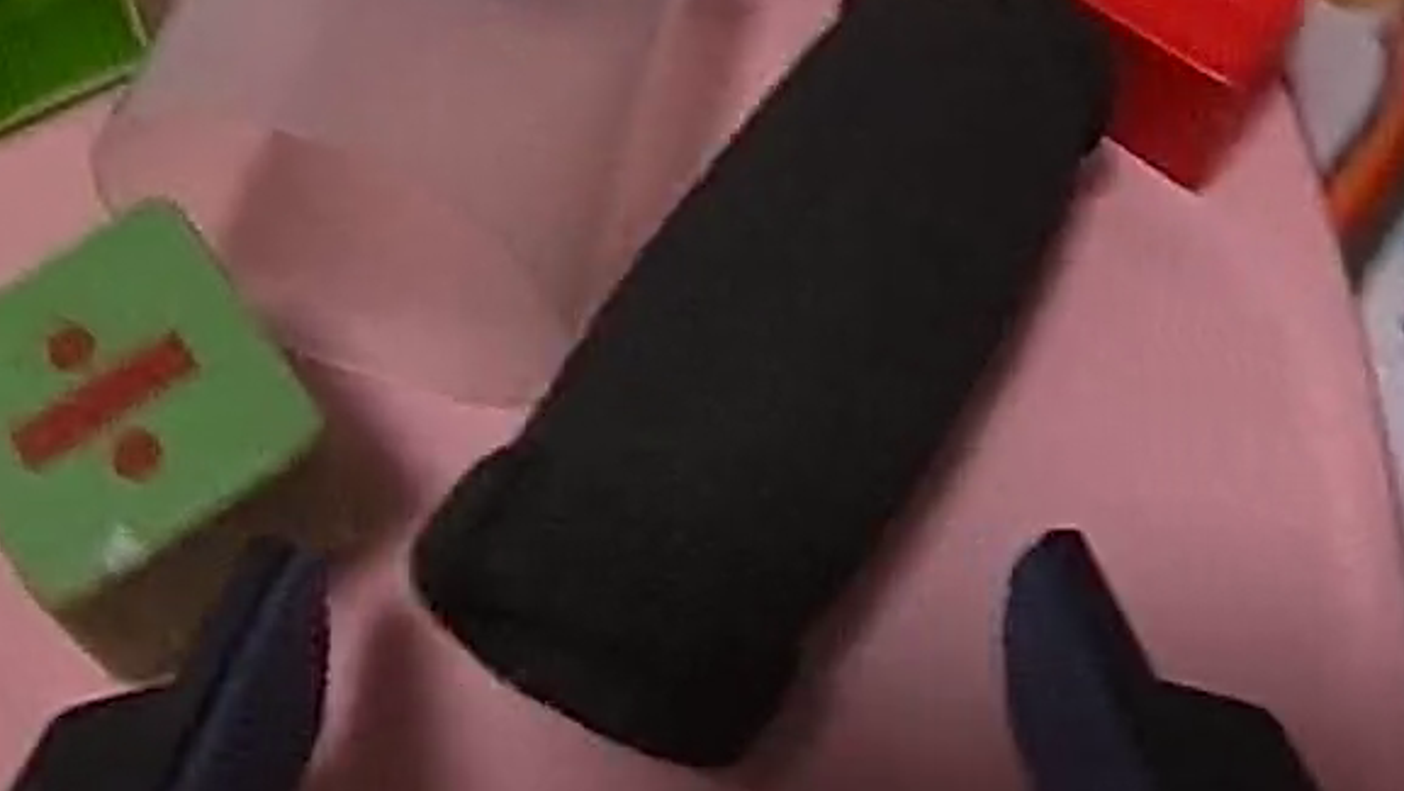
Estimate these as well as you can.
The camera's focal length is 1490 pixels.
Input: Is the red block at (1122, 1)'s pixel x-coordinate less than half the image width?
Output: No.
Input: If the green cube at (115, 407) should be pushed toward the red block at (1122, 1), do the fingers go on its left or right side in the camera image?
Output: Left.
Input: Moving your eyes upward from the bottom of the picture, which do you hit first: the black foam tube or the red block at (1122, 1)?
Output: The black foam tube.
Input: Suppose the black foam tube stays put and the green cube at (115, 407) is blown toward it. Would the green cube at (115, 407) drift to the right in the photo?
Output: Yes.
